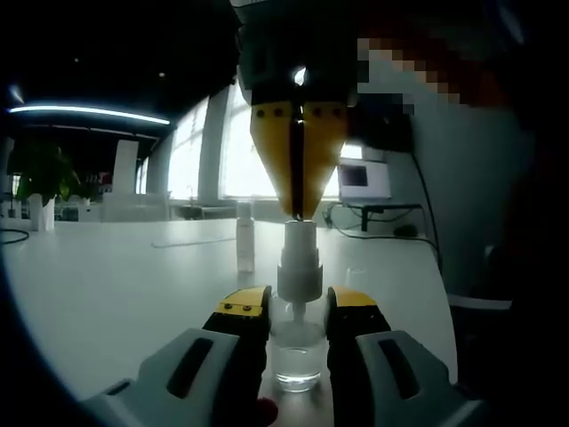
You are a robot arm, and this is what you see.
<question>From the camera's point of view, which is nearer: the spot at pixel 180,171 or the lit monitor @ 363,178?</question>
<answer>The lit monitor @ 363,178.</answer>
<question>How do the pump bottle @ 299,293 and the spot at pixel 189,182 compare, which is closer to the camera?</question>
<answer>The pump bottle @ 299,293.</answer>
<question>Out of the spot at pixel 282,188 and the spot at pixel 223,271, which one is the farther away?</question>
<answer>The spot at pixel 223,271.</answer>
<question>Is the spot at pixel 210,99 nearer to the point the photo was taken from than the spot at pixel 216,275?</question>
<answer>No.</answer>
